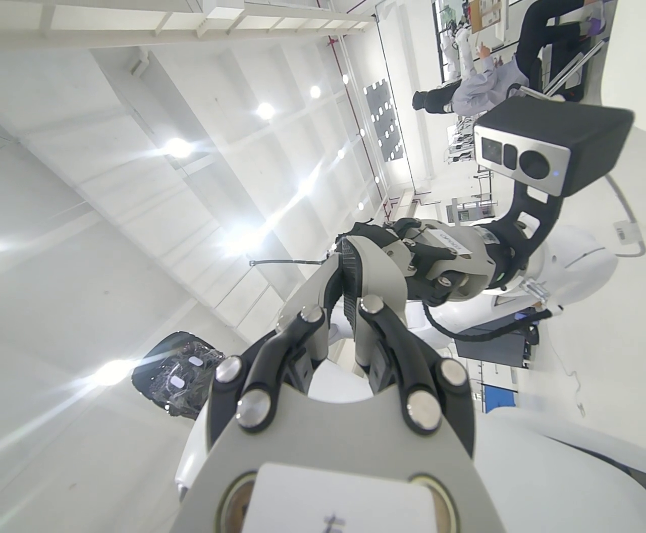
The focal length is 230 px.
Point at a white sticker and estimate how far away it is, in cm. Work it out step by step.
Position in the image: (290, 498)
Edges: (252, 497), (432, 497)
Size in the image = 432 - 252 = 180 px
True size ≈ 3.5 cm
Distance from the camera = focal length · true size / size in the image = 230 · 3.5 / 180 = 4.5 cm
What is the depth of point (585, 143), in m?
0.11
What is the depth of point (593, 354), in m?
2.04
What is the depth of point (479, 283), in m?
0.18
